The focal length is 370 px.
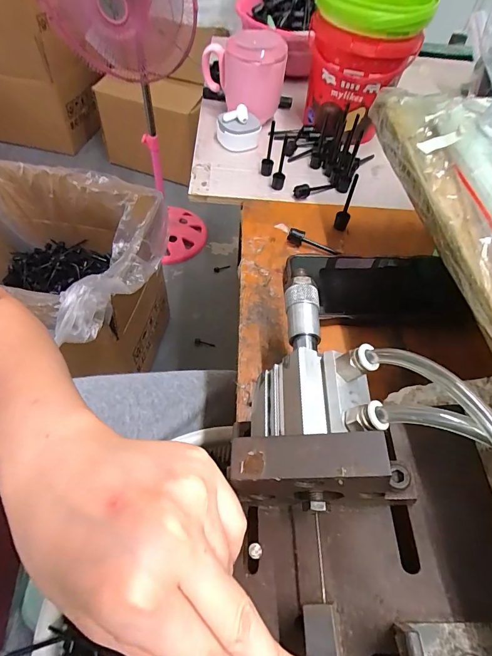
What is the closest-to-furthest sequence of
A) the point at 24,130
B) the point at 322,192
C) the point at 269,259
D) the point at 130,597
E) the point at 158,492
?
the point at 130,597
the point at 158,492
the point at 269,259
the point at 322,192
the point at 24,130

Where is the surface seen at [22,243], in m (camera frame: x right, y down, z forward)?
(-0.592, -0.223, 0.982)

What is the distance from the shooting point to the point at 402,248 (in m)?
0.387

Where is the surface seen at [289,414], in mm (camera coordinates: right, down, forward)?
(24, 48, 205)

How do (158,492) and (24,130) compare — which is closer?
(158,492)

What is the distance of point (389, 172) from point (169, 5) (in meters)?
0.710

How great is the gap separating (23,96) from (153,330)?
1224mm

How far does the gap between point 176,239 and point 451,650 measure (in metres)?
1.309

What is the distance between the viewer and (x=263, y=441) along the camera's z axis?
175 mm

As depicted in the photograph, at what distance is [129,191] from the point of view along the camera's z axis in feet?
2.685

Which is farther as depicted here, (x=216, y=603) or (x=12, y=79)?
(x=12, y=79)

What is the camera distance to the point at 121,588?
0.116 meters

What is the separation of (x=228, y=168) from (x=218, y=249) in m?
0.935

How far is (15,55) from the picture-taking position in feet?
4.469

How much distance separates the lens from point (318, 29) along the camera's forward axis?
44.3 cm

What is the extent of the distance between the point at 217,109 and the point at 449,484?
559 mm

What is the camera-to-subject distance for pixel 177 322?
46.63 inches

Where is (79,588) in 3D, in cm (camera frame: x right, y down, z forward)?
(-5.6, 8.7, 12.4)

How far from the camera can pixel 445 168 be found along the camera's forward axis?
245 millimetres

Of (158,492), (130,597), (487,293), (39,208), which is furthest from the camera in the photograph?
(39,208)

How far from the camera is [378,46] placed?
407 millimetres

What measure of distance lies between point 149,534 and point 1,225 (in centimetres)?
103.8

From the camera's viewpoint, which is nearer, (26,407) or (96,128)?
(26,407)
